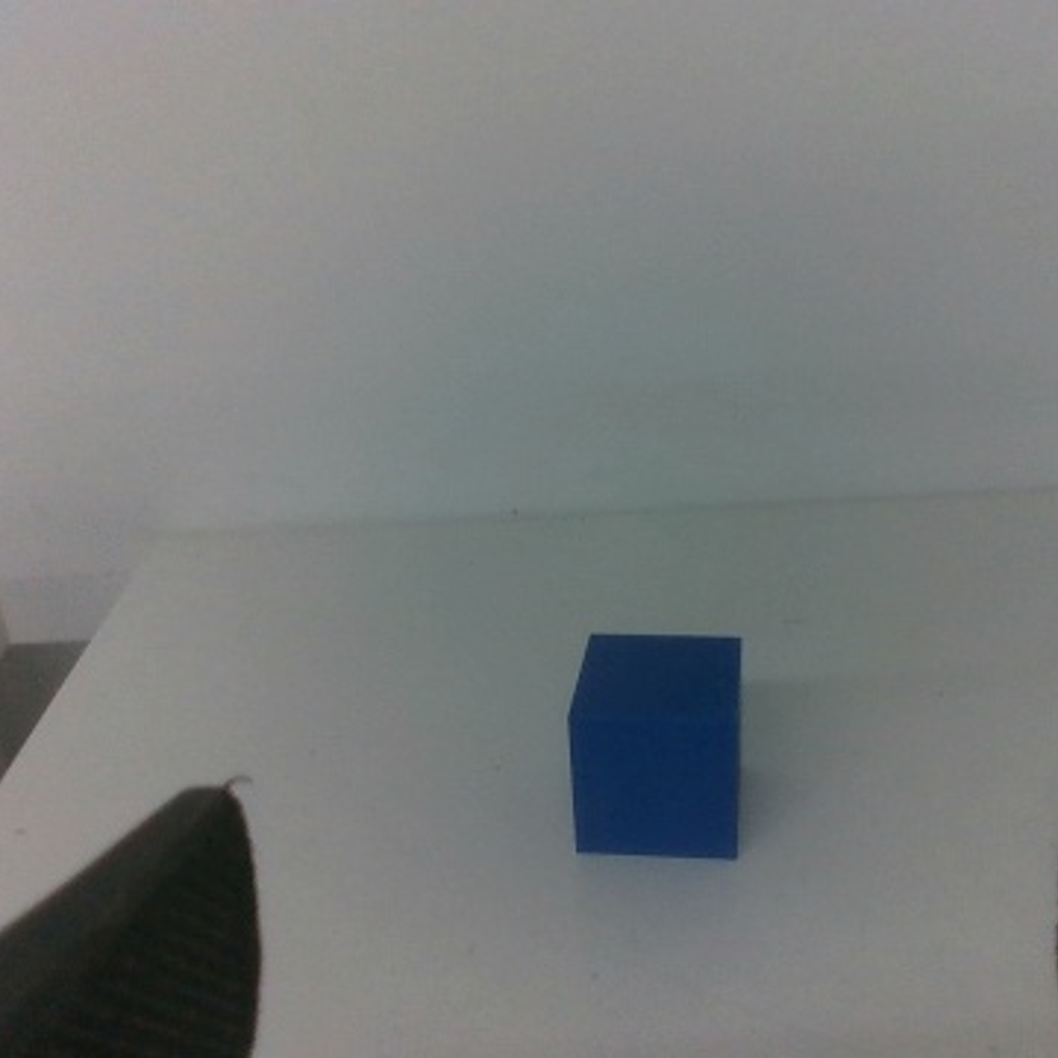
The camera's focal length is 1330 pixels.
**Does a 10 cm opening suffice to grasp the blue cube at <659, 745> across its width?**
Yes

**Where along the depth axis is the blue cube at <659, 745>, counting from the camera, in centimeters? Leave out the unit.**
39.5

